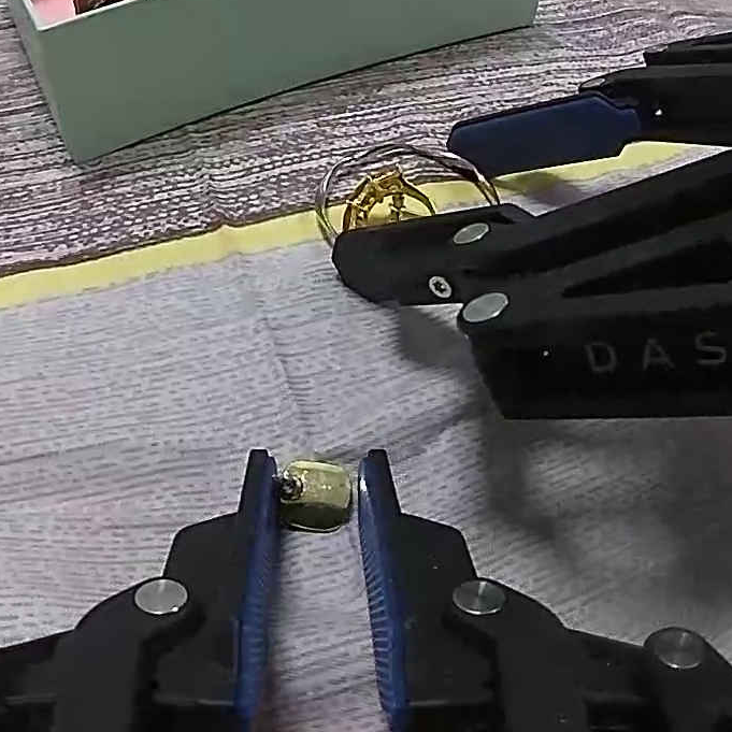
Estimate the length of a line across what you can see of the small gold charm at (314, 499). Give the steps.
Real size: about 1.3 cm
Edge pixels: (314, 461), (314, 531)
Apparent size = 531 - 461 = 70 px
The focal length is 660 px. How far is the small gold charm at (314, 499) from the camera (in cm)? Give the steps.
Distance from the camera = focal length * real size / apparent size = 660 * 1.3 / 70 = 12.3 cm
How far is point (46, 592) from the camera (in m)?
0.10
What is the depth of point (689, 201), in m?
0.09
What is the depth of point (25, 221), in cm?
17.4
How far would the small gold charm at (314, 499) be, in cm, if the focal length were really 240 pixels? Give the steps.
Distance from the camera = focal length * real size / apparent size = 240 * 1.3 / 70 = 4.5 cm
